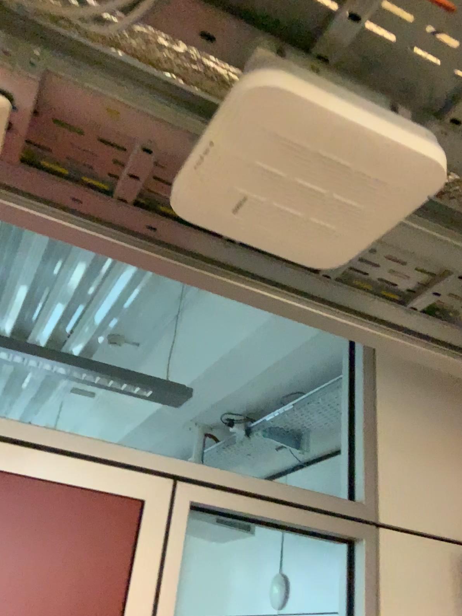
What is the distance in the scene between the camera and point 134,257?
2.87ft

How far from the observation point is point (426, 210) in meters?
0.79

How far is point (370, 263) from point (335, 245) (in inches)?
7.7

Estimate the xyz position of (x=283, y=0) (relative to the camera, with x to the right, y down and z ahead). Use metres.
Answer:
(0.04, -0.26, 0.53)

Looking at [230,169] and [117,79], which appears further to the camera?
[117,79]

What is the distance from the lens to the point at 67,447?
1172mm

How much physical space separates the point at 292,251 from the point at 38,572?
2.41 ft

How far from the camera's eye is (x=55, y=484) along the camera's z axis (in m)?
1.13

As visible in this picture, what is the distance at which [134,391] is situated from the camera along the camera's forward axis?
2352 millimetres

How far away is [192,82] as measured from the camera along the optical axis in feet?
2.66

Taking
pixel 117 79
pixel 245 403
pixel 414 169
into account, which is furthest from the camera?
pixel 245 403

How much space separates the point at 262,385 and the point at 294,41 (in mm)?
2578

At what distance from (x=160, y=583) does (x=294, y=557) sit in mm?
2120

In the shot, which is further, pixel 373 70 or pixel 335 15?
pixel 373 70

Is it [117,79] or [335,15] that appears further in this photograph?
[117,79]

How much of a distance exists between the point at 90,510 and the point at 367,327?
1.96 ft

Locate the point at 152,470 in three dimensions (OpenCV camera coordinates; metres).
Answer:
(-0.15, 0.31, 1.21)

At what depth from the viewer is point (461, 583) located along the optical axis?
54.7 inches

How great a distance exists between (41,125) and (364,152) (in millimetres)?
360

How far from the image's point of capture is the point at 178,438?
375cm

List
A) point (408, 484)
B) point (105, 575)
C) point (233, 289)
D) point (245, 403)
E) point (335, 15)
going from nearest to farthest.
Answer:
1. point (335, 15)
2. point (233, 289)
3. point (105, 575)
4. point (408, 484)
5. point (245, 403)

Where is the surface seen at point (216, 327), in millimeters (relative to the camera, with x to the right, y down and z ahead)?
(-65, 84, 2755)

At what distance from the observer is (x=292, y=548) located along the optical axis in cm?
306
